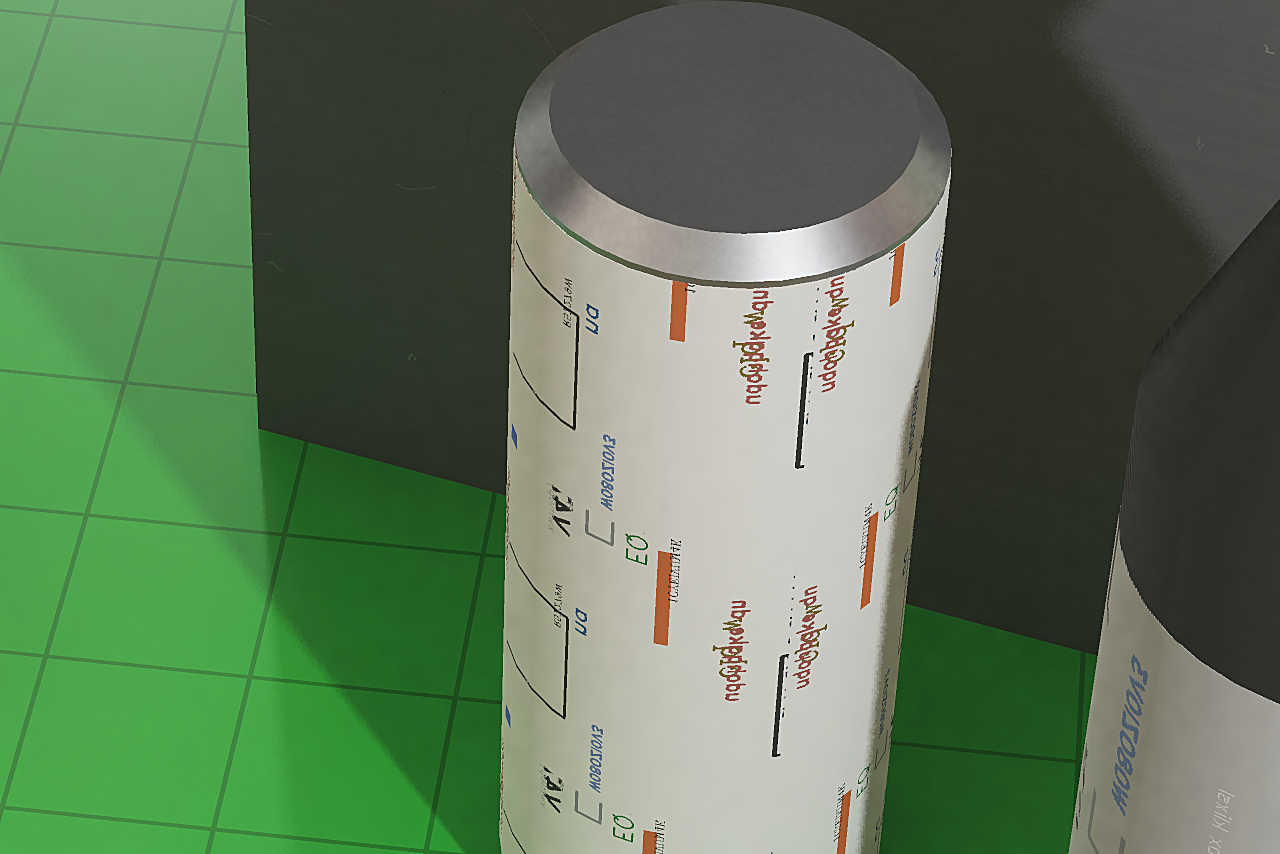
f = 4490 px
Q: Tell me how far into the scene the can at (714, 432) sits, measured from the camera. [mm] Tell me briefly.
A: Depth: 541 mm.
Q: how far between the can at (714, 432) and point (609, 353)
[mm] Tell me briefly.
A: Approximately 16 mm.
Q: Please tell me the depth of point (240, 603) as seen from the camera. [mm] Tell me briefly.
A: Roughly 666 mm.
Q: Please report the distance between the lens and point (782, 500). [mm] Tell me briefly.
A: Estimated at 550 mm.
Q: Range to point (1130, 582), in mm? Tell me briefly.
A: 517 mm, roughly.
Q: how far away is point (240, 603) from point (675, 810)
[mm] Tell me briefly.
A: About 105 mm.
Q: Camera-to-point (505, 324) range, in mm? Tell me briefly.
A: Estimated at 662 mm.
